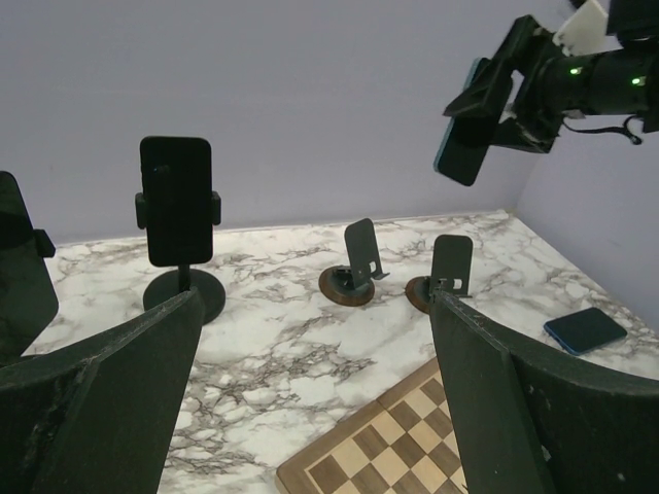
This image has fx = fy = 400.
- How far away does pixel (454, 145) sit from the point where this was shot? A rough figure will do. Spell it out.
- eighteen inches
- what depth is the blue phone at (585, 329) at
A rough figure will do. Spell it out.
- twenty-seven inches
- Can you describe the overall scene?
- A table in front of a plain pale wall holds several device stands, a game board and a dark phone-like device lying near the right side. At the upper right, a robot arm is gripping another dark, flat device in the air. Two dark gripper fingers reach in from the bottom of the view.
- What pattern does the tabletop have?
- The tabletop has a white marble pattern with dark grey and brownish veins.
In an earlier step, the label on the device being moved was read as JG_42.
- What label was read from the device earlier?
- The label was read as JG_42.
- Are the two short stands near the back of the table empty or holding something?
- Both short stands are empty.
